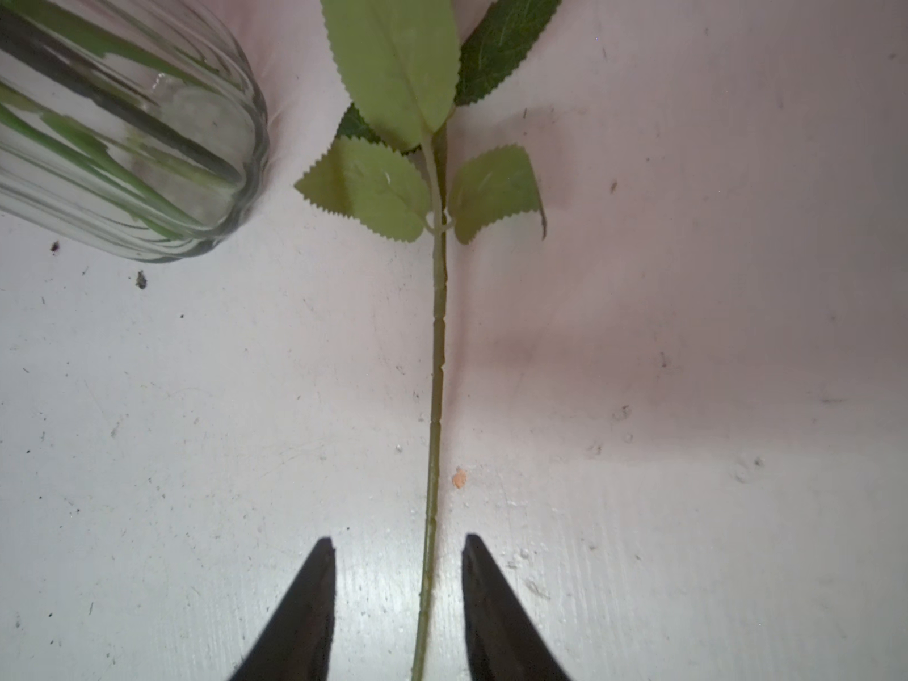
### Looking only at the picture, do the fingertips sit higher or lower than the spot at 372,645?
Higher.

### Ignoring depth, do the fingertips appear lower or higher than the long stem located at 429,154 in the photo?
Lower.

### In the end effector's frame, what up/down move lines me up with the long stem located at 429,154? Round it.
Up 8 cm.

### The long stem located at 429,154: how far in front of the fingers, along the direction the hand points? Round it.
7 cm.

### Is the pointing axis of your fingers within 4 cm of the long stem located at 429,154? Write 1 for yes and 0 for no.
0

